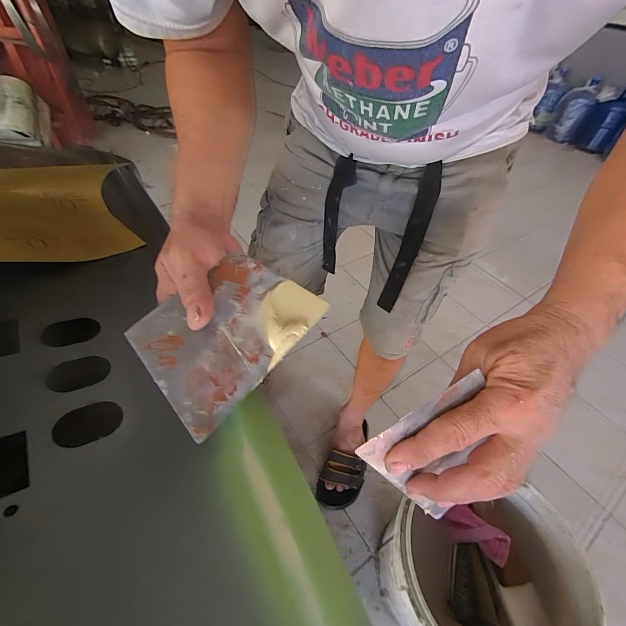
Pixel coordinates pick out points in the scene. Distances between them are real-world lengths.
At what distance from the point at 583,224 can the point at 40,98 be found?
2186 millimetres

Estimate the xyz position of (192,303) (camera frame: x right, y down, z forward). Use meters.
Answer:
(-0.089, -0.007, 0.232)

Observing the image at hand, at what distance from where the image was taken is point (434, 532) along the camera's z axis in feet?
1.927

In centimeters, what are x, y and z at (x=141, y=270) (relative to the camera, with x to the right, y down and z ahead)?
(-25.1, -6.2, 46.0)

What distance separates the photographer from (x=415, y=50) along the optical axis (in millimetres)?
206

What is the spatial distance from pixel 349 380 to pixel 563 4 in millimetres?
977

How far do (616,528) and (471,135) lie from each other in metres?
1.100

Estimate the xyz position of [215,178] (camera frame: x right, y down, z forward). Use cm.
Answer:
(-9.9, -13.6, 31.9)

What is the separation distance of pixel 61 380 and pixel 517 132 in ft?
2.051

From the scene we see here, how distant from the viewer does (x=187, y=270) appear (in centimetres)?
24.1

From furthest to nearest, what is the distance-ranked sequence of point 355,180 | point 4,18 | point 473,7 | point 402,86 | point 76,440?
point 4,18, point 355,180, point 76,440, point 402,86, point 473,7

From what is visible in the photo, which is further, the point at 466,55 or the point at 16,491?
the point at 16,491

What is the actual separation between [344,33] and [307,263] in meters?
0.420

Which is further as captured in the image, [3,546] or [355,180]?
[355,180]

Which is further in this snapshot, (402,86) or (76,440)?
(76,440)

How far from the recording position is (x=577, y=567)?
0.527m

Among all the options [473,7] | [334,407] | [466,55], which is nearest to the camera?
[473,7]

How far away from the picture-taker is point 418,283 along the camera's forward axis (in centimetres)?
53.2

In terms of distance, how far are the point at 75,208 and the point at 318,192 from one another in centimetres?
36.9

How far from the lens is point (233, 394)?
0.752 feet

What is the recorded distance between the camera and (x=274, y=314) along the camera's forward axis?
0.259 metres

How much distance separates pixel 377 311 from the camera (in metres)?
0.583

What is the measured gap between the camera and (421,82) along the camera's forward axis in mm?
226
